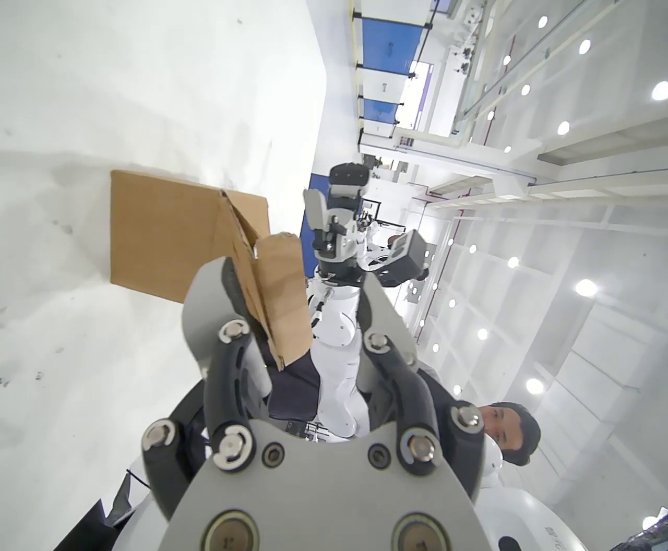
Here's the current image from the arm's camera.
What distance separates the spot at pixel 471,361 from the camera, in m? That's 5.523 m.
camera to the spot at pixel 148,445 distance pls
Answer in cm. Somewhere near 6.6 cm.
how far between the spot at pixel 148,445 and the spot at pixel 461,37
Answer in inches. Around 295.3 in.
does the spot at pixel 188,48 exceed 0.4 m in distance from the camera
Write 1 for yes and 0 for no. 0
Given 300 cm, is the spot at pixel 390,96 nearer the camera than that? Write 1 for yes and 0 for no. 0
